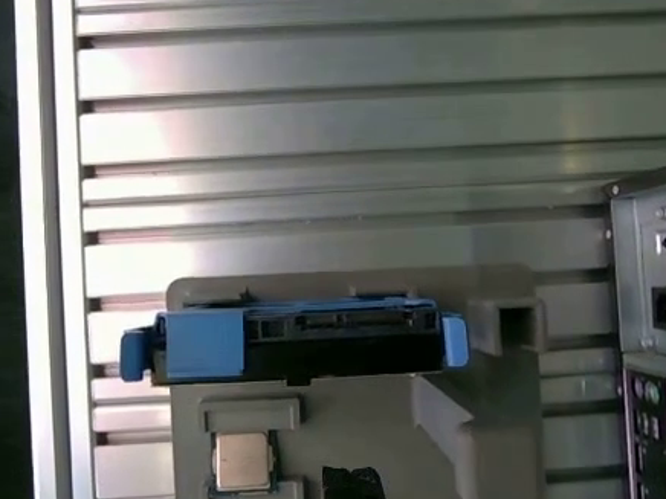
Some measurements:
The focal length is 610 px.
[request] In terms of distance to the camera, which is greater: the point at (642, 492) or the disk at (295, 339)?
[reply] point at (642, 492)
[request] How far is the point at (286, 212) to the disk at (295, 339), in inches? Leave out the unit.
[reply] 6.5
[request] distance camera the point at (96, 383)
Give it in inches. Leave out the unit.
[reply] 13.9
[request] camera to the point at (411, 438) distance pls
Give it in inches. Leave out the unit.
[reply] 13.9
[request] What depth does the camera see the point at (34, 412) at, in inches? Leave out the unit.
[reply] 13.7
